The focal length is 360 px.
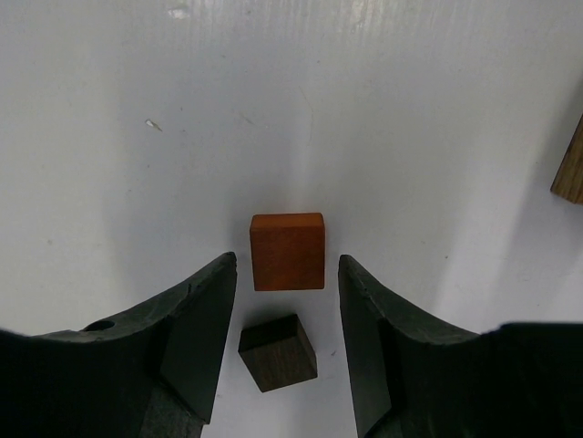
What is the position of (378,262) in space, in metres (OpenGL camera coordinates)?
(0.036, -0.020, -0.163)

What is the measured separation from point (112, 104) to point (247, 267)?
0.280ft

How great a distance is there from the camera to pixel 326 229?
0.511 feet

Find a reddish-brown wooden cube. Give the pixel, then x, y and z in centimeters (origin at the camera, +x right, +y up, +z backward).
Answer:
[287, 239], at (-0.4, -0.9, -14.2)

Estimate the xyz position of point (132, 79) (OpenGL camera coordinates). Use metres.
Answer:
(-0.061, 0.050, -0.130)

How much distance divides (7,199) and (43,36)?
0.226ft

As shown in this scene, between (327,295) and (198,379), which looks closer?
(198,379)

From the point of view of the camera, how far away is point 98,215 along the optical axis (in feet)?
0.496

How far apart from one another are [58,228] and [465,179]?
0.571ft

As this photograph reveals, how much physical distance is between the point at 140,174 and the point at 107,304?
0.070 metres

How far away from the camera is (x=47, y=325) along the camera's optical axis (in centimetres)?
17.5

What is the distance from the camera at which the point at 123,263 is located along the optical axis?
16.1cm

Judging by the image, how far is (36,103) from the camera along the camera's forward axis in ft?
0.434

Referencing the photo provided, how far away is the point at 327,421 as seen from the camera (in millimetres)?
206

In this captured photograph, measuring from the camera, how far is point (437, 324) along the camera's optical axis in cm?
7.8

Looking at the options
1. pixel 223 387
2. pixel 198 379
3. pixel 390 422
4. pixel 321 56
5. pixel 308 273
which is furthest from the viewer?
pixel 223 387

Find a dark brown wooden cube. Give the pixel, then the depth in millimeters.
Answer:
(278, 351), 165 millimeters

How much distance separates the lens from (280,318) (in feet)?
0.574

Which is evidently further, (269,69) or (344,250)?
(344,250)
